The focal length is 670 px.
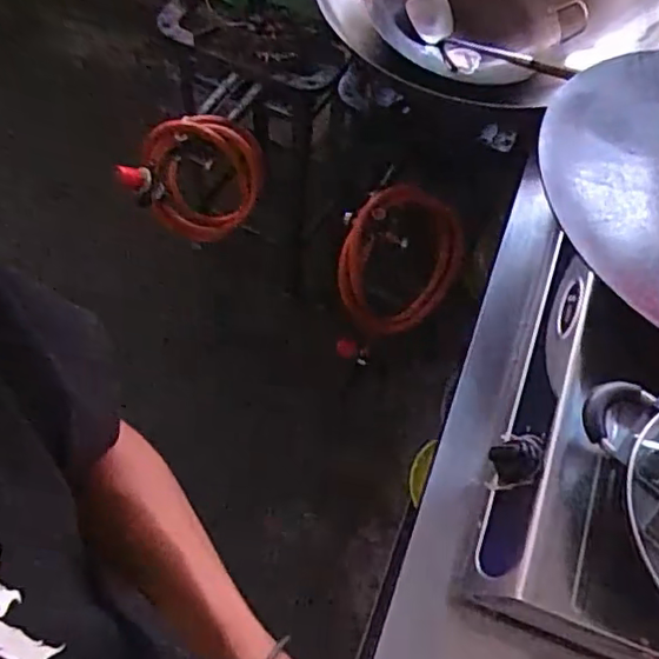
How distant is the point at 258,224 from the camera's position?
2169 mm

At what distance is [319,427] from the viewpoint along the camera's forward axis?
1.565 metres

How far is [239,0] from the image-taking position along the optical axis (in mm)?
1419

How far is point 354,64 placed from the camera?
4.253 feet

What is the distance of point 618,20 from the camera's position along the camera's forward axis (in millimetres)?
1185

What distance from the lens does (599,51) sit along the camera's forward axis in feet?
3.941

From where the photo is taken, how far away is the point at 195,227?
1399mm

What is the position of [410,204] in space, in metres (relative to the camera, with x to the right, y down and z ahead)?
(0.145, -0.226, 1.213)

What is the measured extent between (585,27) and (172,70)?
1511 millimetres

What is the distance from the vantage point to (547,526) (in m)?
0.694

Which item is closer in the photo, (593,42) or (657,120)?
(657,120)

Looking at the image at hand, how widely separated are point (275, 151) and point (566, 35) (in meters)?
0.964

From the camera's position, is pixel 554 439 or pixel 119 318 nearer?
pixel 554 439

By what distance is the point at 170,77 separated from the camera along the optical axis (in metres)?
2.327

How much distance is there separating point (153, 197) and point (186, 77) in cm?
35.8

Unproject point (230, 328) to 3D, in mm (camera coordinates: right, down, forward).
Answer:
(-243, -1, 1641)

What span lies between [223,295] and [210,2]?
2.142 feet

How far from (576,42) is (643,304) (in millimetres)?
723

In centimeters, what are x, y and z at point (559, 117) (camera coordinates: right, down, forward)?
(32.1, -29.6, 93.8)

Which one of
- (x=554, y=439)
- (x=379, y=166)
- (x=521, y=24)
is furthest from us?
(x=379, y=166)

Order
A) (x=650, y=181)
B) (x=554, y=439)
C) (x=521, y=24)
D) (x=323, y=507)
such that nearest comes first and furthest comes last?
(x=554, y=439) < (x=650, y=181) < (x=521, y=24) < (x=323, y=507)

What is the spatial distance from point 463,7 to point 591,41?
273 millimetres

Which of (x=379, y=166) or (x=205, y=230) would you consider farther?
(x=379, y=166)
